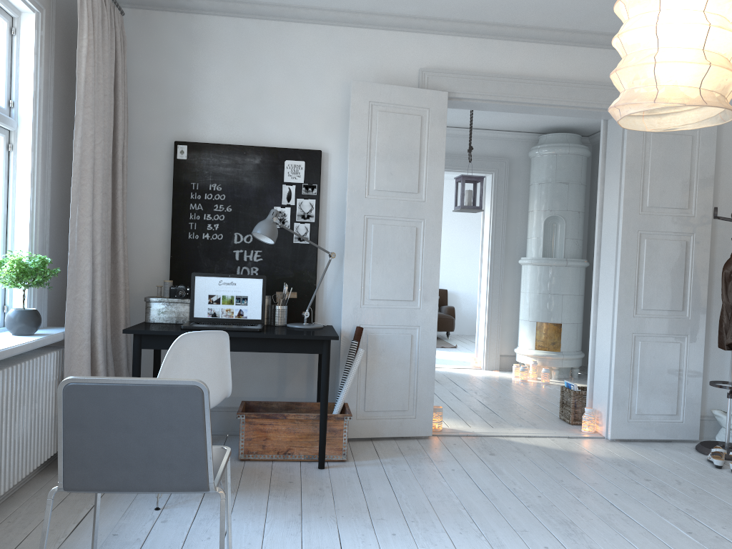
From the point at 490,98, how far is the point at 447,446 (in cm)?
236

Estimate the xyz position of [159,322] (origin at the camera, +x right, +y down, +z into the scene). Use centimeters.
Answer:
(-124, 22, 380)

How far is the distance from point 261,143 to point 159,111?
69cm

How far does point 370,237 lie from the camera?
13.6ft

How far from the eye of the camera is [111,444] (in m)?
1.86

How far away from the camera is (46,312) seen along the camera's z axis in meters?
3.41

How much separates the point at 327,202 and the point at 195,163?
0.89m

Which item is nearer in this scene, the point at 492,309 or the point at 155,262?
the point at 155,262

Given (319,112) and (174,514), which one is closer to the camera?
(174,514)

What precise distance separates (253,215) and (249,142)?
0.49 m

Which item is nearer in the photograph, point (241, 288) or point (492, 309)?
point (241, 288)

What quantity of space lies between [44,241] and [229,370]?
1.25m

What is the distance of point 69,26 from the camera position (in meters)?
3.65

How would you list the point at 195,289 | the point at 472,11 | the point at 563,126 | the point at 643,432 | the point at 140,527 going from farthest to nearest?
1. the point at 563,126
2. the point at 643,432
3. the point at 472,11
4. the point at 195,289
5. the point at 140,527

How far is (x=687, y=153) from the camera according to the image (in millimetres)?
4438

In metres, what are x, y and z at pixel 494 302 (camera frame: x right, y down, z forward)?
(1.51, 0.19, 7.48)

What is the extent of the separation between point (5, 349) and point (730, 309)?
13.7 ft

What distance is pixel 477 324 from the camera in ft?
25.5

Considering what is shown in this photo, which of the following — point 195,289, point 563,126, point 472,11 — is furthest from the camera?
point 563,126

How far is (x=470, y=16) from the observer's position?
4155mm

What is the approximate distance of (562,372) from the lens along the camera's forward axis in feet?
23.3

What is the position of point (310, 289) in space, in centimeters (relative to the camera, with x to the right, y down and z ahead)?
(-37, 2, 421)

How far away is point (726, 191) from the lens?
4.57m
